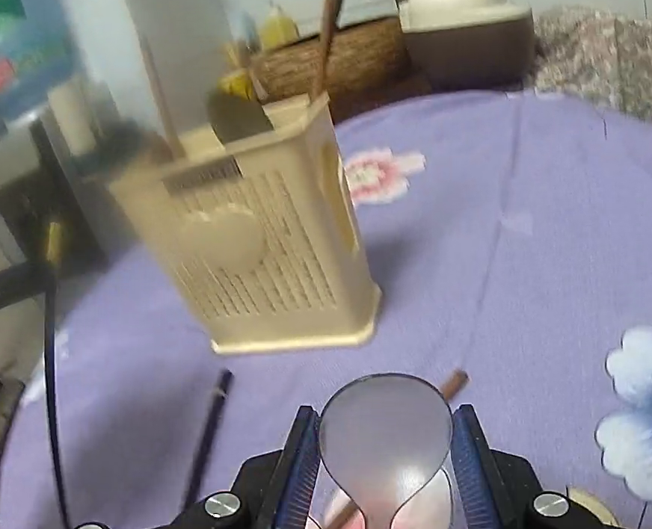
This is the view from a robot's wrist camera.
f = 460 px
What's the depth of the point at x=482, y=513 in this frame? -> Approx. 77 mm.
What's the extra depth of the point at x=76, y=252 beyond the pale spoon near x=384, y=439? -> Approx. 922 mm.
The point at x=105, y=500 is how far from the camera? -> Approx. 261 mm.
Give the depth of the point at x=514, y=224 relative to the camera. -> Approx. 359 mm.
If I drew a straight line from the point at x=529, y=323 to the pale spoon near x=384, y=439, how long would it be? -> Approx. 191 mm.
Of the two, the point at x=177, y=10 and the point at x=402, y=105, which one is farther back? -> The point at x=177, y=10.
